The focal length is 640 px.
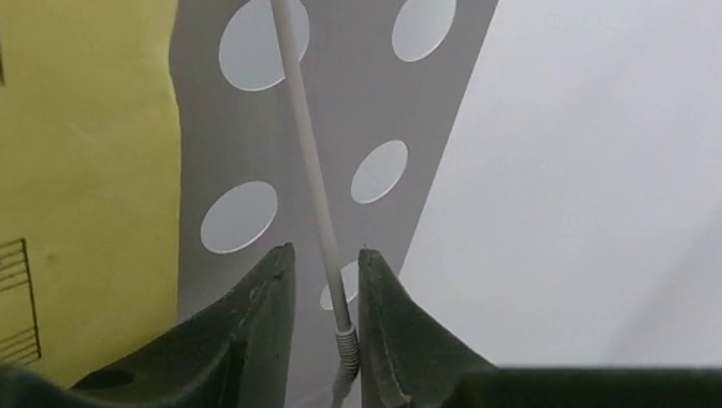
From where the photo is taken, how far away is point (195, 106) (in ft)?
0.36

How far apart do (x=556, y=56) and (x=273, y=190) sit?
1.189 ft

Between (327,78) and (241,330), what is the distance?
0.189 ft

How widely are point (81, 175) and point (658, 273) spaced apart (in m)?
0.39

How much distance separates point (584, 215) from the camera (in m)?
0.44

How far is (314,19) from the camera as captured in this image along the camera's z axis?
11.6cm

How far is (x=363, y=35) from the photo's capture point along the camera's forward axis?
12.7 cm

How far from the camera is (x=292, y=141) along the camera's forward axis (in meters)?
0.13

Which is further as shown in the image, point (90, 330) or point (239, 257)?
point (239, 257)

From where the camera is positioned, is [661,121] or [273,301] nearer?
[273,301]

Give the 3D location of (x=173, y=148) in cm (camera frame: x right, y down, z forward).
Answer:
(-2.7, -0.8, 9.0)

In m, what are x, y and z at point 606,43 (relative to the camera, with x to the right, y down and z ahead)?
(0.161, -0.105, 0.416)

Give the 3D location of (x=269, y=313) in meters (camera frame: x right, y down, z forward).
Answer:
(-0.015, 0.018, 0.105)

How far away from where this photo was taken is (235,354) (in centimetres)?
8.4

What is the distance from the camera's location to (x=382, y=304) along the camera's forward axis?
0.341ft

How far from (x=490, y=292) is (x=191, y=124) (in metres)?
0.44

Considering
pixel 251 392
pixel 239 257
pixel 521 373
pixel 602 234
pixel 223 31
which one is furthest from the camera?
pixel 602 234

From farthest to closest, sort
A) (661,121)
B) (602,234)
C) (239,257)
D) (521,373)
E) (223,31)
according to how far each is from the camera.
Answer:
(602,234) > (661,121) > (239,257) > (223,31) > (521,373)

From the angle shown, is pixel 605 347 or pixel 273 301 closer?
pixel 273 301

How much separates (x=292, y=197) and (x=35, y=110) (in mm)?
76

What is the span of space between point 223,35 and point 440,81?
0.07 m

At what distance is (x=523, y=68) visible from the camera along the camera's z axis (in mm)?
475

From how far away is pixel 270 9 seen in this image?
108 millimetres
